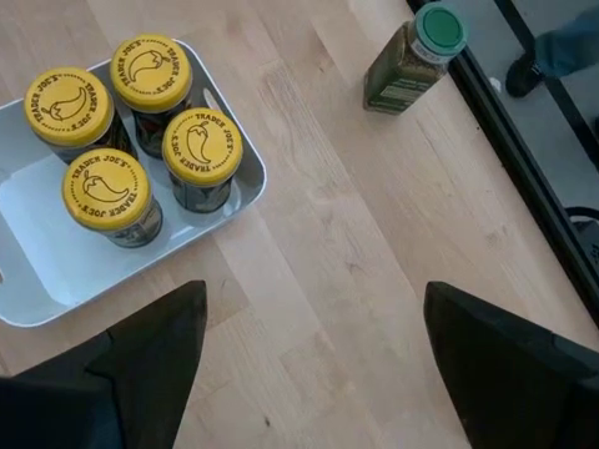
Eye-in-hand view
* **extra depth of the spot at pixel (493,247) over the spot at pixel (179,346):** 331 mm
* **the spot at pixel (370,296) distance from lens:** 375 mm
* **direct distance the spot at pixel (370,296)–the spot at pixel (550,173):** 1392 mm
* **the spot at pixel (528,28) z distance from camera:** 1559 mm
